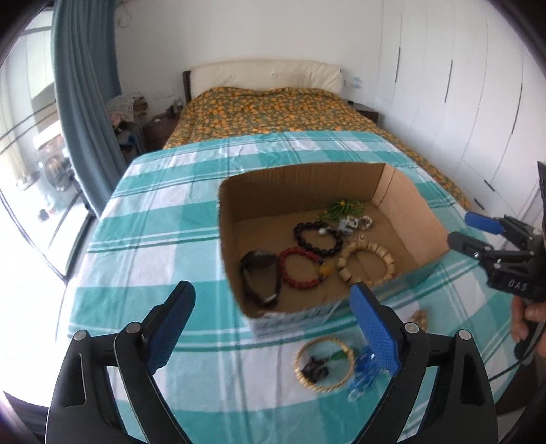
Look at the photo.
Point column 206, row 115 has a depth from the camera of 62.8 in.
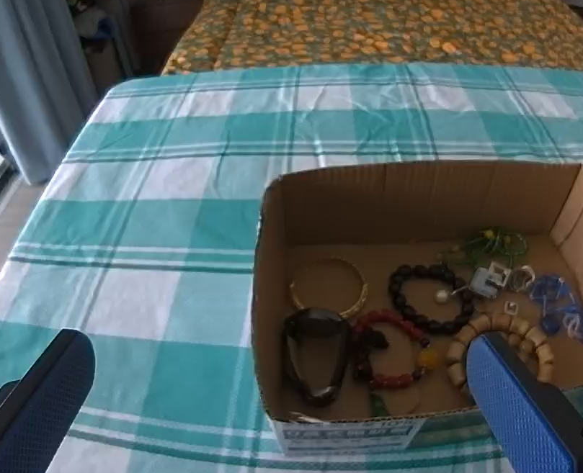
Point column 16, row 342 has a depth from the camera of 13.8 in.
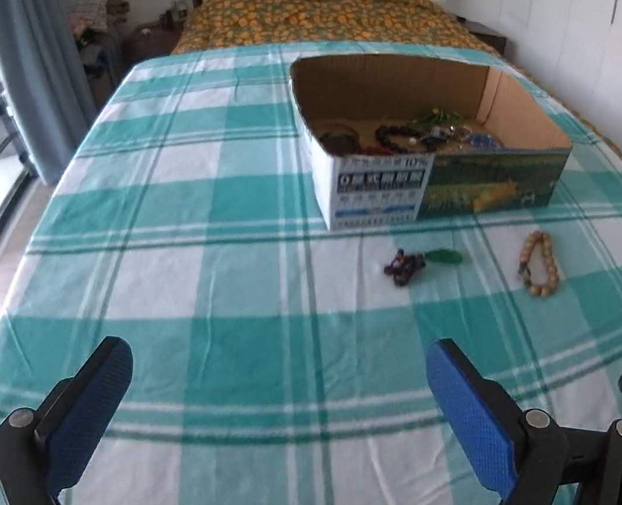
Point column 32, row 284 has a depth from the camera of 10.5 in.
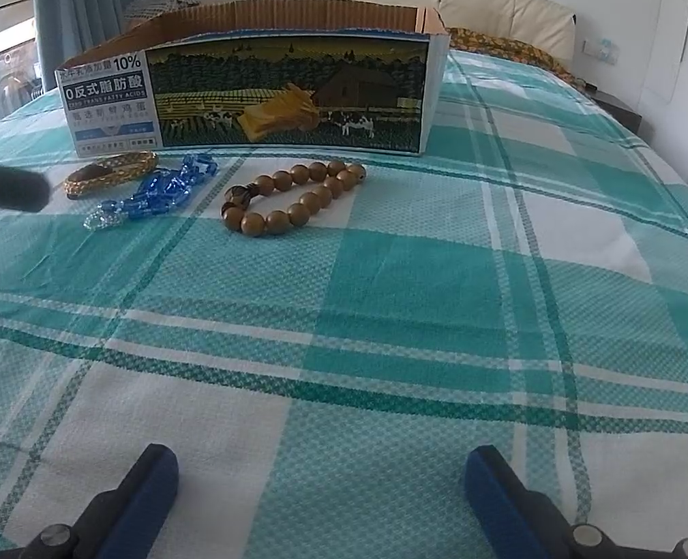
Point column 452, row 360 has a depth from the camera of 5.6 in.
